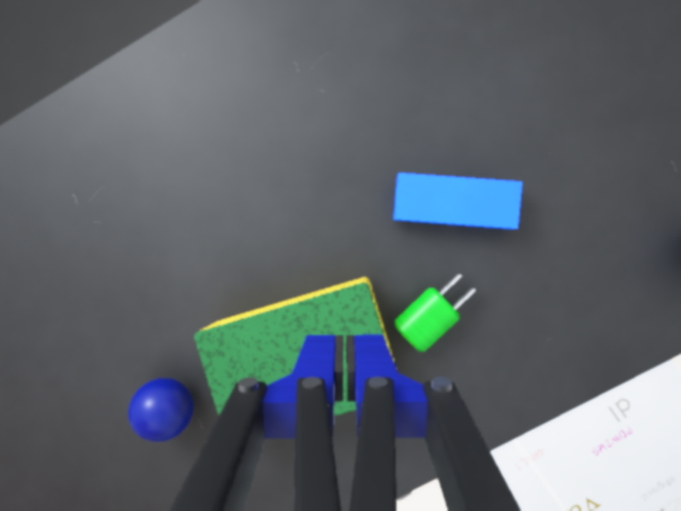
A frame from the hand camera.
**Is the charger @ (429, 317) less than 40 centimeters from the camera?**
Yes

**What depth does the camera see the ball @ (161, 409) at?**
29.5 centimeters

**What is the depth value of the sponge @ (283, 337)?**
28.6 centimeters

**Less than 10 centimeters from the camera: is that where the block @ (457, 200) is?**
No

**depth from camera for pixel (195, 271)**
32.9 centimeters

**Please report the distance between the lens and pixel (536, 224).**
31.1 centimeters

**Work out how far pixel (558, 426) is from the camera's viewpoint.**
31.6 centimeters

